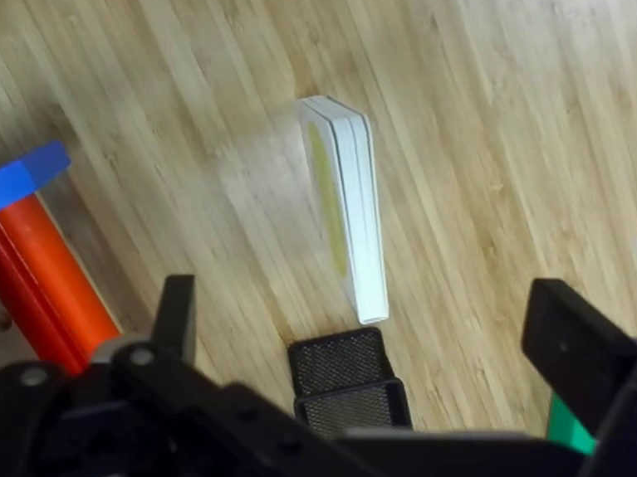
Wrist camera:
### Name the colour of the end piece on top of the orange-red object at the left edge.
The end piece is blue.

### What is the distance between the camera and the black box seen at [344, 367]?
384 mm

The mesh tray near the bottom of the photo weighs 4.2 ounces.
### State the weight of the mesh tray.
The mesh tray weighs 4.2 ounces.

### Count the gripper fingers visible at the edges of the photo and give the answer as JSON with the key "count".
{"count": 2}

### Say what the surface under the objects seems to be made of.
The surface seems to be made of wood.

